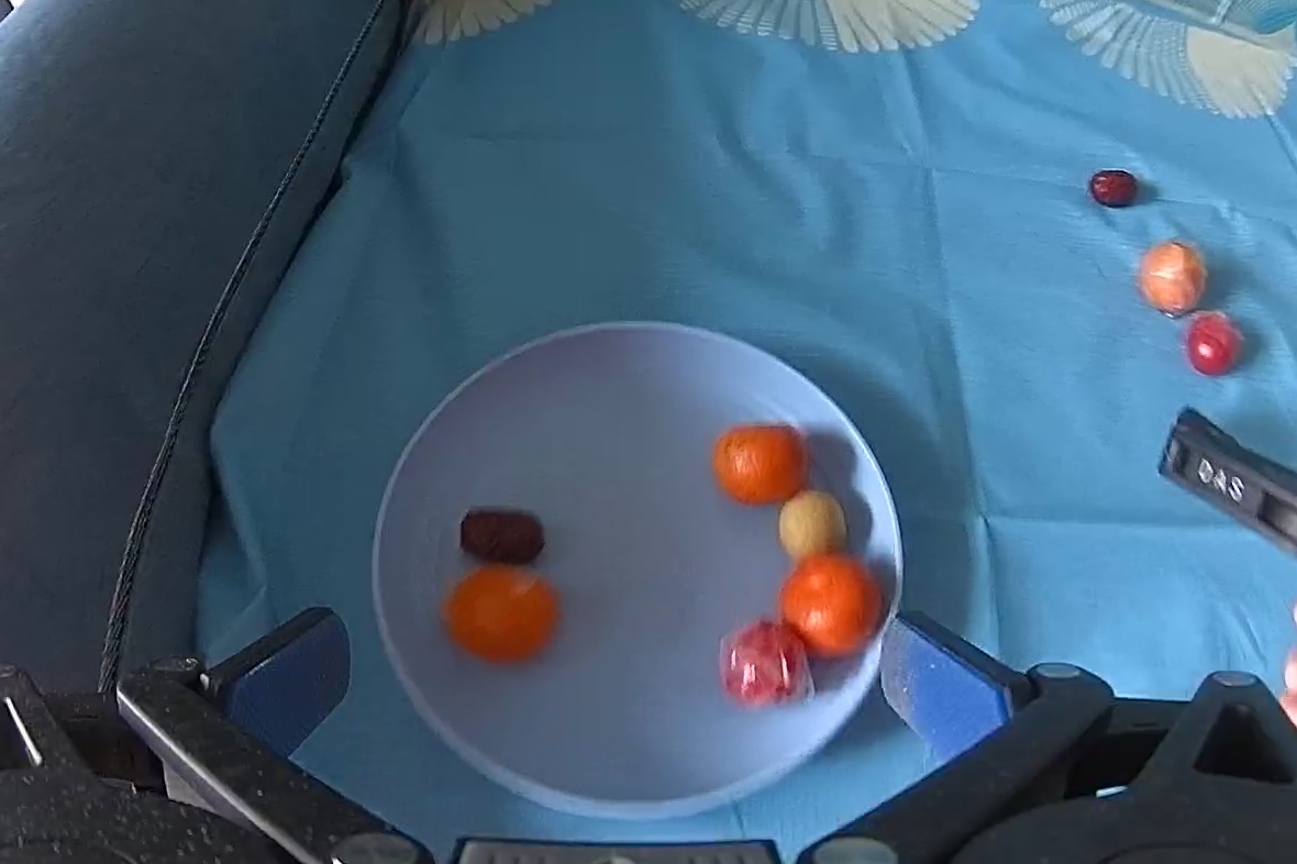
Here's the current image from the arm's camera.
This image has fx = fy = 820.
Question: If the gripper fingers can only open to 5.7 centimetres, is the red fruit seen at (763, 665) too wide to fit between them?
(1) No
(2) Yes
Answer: (1) No

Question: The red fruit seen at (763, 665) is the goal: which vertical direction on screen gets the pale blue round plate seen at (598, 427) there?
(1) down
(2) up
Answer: (1) down

